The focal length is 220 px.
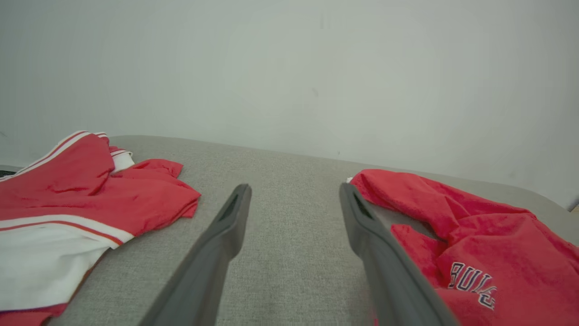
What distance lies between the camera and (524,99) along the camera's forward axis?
2.280ft

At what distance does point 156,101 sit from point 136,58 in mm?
108

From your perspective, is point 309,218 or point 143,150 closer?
point 309,218

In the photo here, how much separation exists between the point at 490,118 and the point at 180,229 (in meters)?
0.95

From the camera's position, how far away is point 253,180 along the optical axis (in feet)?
1.00

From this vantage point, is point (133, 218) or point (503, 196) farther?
point (503, 196)

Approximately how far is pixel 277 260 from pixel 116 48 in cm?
61.5

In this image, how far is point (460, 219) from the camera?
254 mm

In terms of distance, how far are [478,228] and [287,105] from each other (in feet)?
1.63

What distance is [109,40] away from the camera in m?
0.50

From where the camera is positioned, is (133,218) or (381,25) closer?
(133,218)

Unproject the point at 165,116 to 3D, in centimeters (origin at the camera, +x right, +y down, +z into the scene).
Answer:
(-33.4, -11.6, 60.4)

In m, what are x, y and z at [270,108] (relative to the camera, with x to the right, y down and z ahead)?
(-0.050, -0.141, 0.624)

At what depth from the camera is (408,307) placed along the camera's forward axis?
52mm

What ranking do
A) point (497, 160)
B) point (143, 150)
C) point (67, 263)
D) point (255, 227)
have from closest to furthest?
point (67, 263) < point (255, 227) < point (143, 150) < point (497, 160)

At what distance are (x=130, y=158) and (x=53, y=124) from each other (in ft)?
1.75

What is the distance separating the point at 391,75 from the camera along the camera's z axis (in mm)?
616

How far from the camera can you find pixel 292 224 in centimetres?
24.0

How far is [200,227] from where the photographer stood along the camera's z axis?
214 millimetres

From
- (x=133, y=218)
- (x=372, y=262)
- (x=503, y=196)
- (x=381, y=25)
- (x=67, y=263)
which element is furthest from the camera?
(x=381, y=25)

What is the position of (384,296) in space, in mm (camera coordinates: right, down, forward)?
(26, 37, 60)

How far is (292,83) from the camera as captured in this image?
59.9cm

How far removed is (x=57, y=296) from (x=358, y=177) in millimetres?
295
